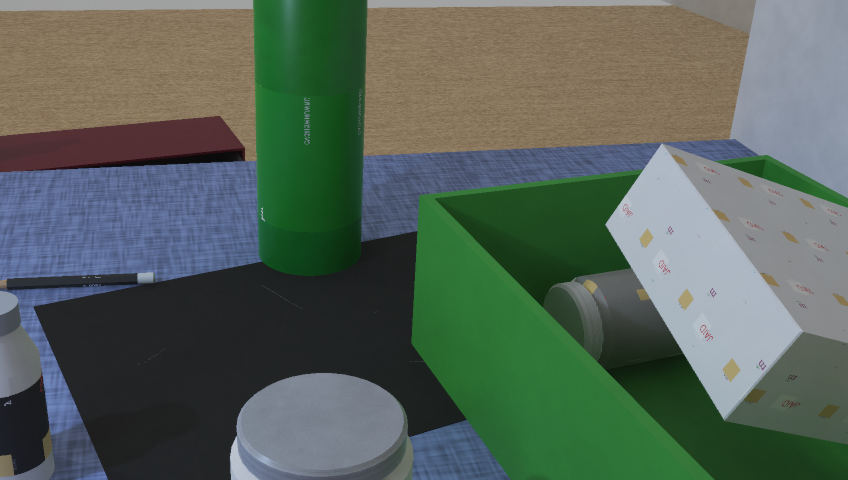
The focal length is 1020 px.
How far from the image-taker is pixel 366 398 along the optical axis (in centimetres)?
50.8

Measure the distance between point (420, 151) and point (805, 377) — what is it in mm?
3007

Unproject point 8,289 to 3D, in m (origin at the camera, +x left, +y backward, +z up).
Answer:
(0.324, -0.796, -0.039)

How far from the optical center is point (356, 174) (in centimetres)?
83.1

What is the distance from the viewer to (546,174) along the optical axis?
1.075m

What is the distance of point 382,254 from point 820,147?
0.488 metres

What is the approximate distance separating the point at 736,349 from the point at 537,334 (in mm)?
107

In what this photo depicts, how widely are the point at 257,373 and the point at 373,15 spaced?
15.209ft

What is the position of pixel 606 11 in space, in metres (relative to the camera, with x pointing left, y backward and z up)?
(-0.989, -5.527, 1.239)

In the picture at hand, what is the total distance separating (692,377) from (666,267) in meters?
0.183

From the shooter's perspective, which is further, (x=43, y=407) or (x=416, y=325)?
(x=416, y=325)

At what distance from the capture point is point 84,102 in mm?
3759

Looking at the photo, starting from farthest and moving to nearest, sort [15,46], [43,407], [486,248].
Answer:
[15,46], [486,248], [43,407]

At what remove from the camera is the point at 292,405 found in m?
0.500

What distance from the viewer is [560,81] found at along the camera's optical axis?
4310 mm

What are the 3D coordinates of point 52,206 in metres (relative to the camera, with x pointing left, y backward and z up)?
(0.343, -0.941, 0.031)

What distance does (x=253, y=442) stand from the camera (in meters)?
0.472

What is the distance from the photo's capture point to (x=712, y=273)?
54.4 centimetres

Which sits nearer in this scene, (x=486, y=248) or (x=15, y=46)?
(x=486, y=248)

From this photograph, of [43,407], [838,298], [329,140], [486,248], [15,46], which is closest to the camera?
[838,298]

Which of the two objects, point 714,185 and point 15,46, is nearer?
point 714,185

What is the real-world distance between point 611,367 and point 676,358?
6.6cm

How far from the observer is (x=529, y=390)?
58.3cm
